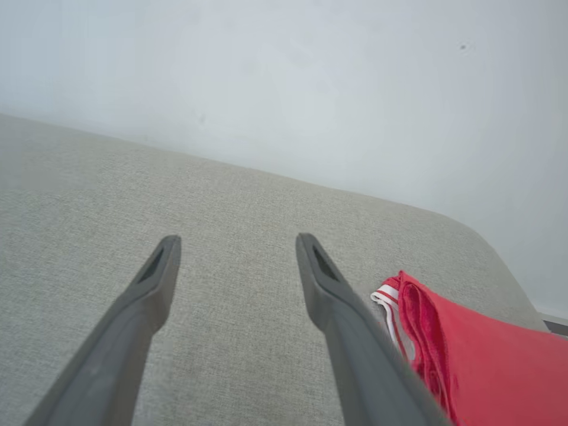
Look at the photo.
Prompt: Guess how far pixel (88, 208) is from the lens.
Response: 27 cm

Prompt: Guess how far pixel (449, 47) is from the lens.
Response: 46 cm

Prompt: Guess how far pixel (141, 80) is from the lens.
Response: 51 cm

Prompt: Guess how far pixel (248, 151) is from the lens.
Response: 57 cm

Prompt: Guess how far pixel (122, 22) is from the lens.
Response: 46 cm

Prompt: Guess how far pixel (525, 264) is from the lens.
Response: 65 cm

